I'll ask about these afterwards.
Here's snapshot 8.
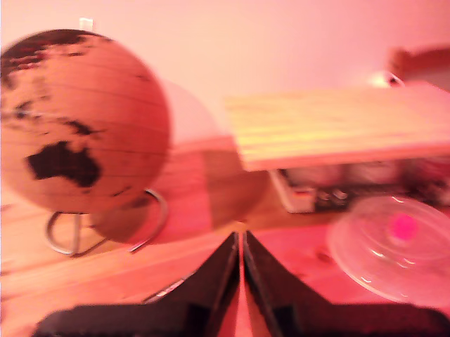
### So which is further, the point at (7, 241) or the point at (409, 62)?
point at (409, 62)

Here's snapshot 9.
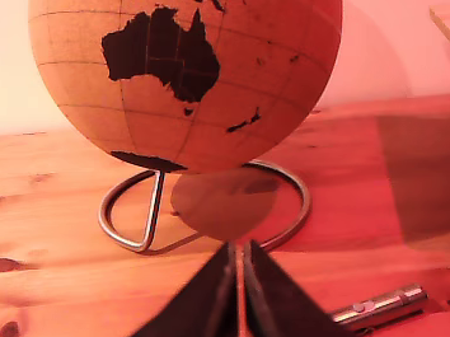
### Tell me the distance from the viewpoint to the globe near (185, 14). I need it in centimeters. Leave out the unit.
36.4

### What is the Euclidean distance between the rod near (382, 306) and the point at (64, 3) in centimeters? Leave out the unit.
29.0

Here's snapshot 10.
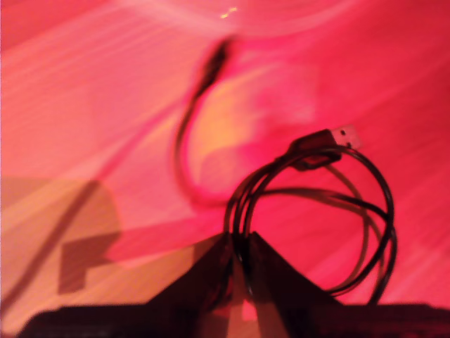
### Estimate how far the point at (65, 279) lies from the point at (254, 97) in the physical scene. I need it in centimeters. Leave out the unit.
11.3

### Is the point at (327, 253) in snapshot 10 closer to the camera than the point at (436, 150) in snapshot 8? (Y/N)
Y

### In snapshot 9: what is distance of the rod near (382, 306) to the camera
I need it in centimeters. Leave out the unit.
38.2

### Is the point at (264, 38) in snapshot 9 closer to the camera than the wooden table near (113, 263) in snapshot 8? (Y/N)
Y

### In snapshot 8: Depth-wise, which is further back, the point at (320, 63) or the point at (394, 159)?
point at (320, 63)

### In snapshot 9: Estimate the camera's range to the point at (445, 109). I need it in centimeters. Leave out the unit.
72.8

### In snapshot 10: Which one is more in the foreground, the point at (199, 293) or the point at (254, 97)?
point at (199, 293)

